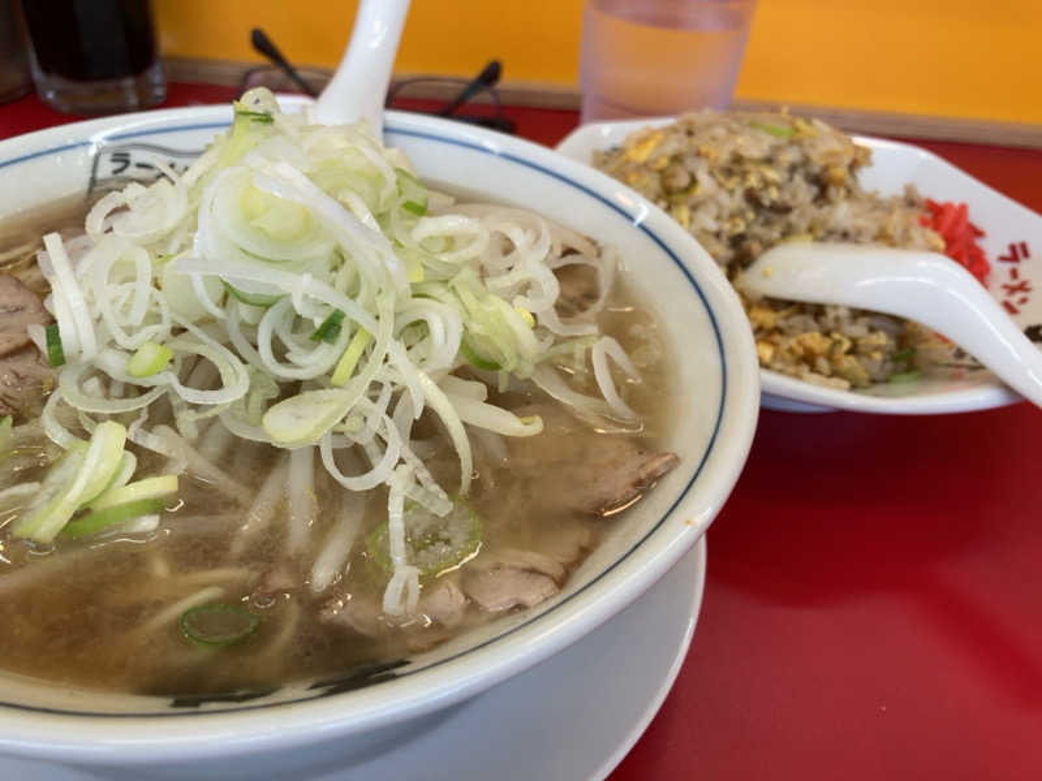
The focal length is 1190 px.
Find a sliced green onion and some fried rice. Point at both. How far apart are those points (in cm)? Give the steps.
Sliced green onion: pixel (74, 482), depth ≈ 27.1 cm
Fried rice: pixel (779, 206), depth ≈ 43.7 cm
Difference in the image plane ≈ 21.6 cm
Depth difference = 43.7 - 27.1 = 16.6 cm
Distance = √(difference in the image plane² + depth difference²) = √(21.6² + 16.6²) = 27.2 cm
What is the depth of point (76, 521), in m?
0.274
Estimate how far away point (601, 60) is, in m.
0.587
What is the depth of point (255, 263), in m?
0.288
